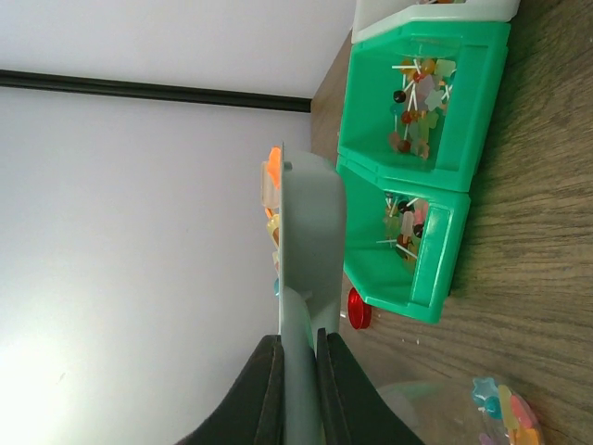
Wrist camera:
- Depth estimate for the surface at (x=214, y=221), please. Report lengths in inches.
- 35.5 inches
- What's the distance to the surface at (x=326, y=200) from the camera position? Report lengths in inches.
- 4.9 inches
- In terms of distance from the camera, by what margin does the surface at (x=409, y=324) exceed the surface at (x=483, y=387)? Report lengths in inches.
- 5.5 inches
- Give the depth of the surface at (x=459, y=346) relative to the camera. Report lengths in inches.
- 12.9 inches
- Would the surface at (x=464, y=310) be farther from the viewpoint than the surface at (x=140, y=256)? Reply YES or NO.
- NO
- What's the length of the vector from the surface at (x=459, y=346) to the surface at (x=409, y=324)? Report lengths in inches.
- 3.6 inches
- How far off is the surface at (x=483, y=387) from the surface at (x=464, y=310)? Report lengths in inches.
- 2.6 inches
